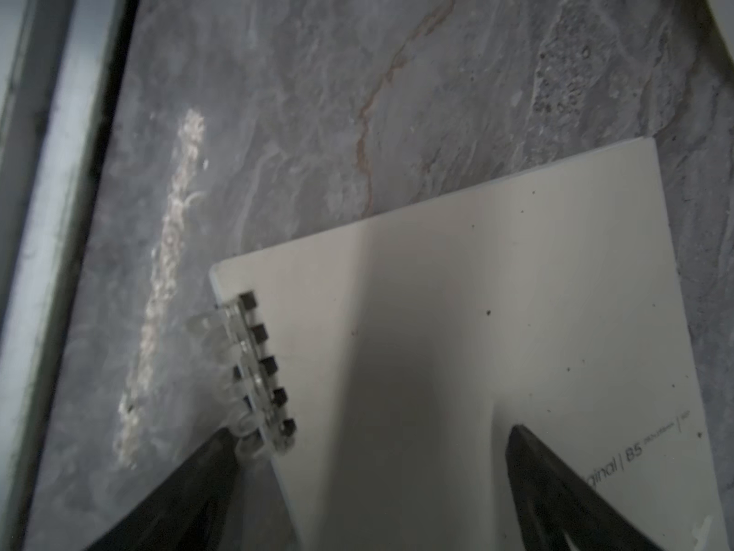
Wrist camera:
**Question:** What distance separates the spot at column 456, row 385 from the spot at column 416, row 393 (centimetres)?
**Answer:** 1.6 centimeters

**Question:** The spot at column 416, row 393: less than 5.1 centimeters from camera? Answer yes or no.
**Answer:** no

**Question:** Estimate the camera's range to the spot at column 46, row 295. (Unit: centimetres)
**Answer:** 8.8 centimeters

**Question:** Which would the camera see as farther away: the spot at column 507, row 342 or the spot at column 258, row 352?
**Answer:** the spot at column 507, row 342

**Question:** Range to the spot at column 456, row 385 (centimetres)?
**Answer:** 11.2 centimeters

